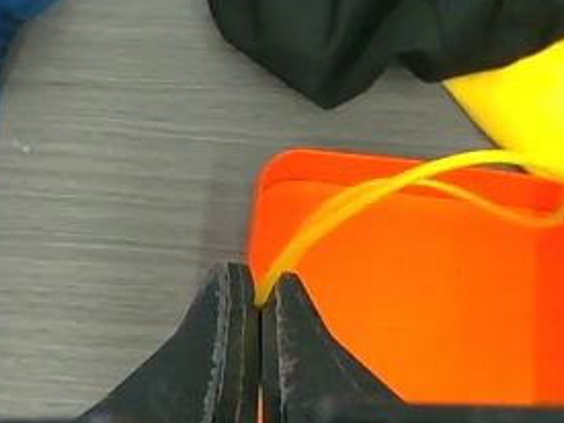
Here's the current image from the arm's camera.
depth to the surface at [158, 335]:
17 inches
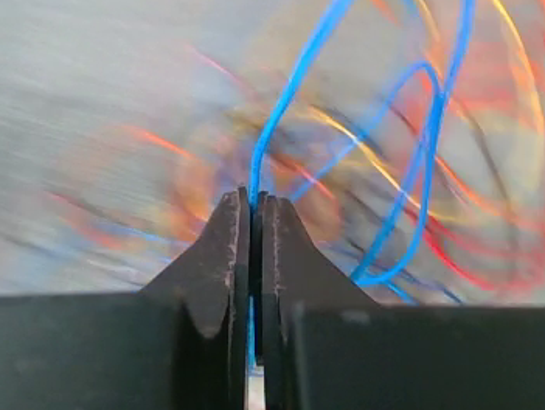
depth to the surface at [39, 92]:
17 inches
